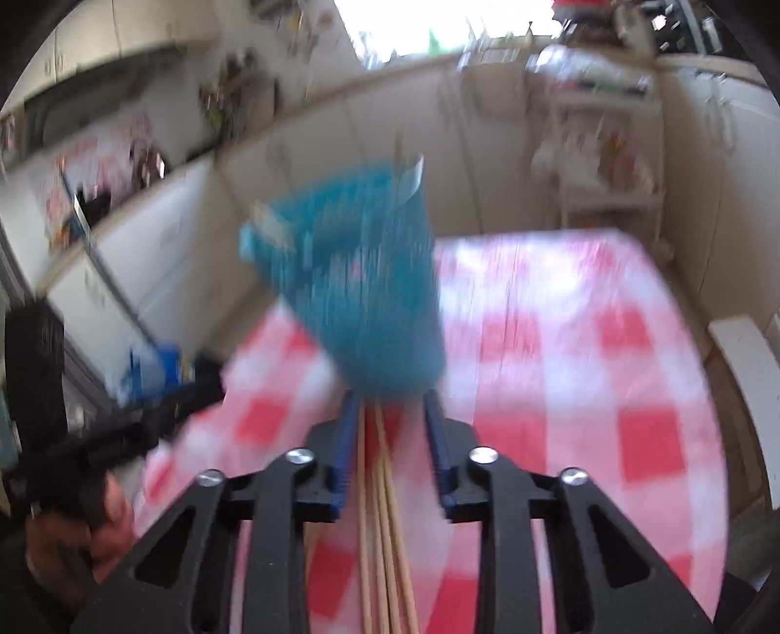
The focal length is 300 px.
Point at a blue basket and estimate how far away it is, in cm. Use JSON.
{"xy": [345, 247], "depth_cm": 14.9}
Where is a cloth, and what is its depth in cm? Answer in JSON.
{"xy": [573, 357], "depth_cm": 21.6}
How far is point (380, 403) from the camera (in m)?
0.246
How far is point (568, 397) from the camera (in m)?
0.193
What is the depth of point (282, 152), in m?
1.045
